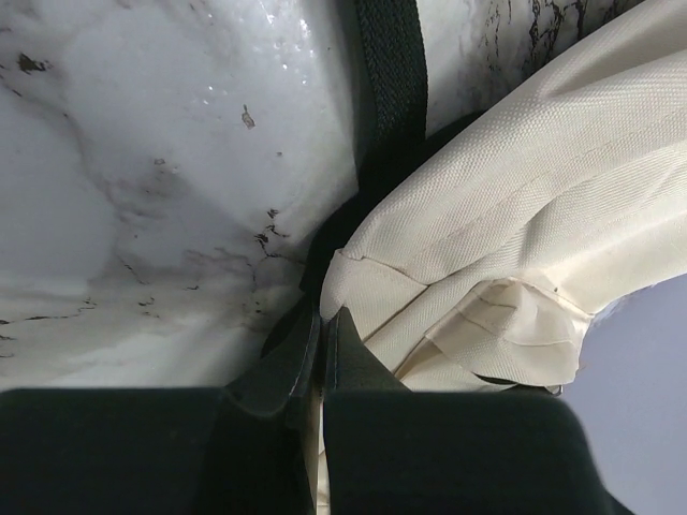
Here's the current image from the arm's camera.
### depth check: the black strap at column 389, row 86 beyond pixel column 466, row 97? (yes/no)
No.

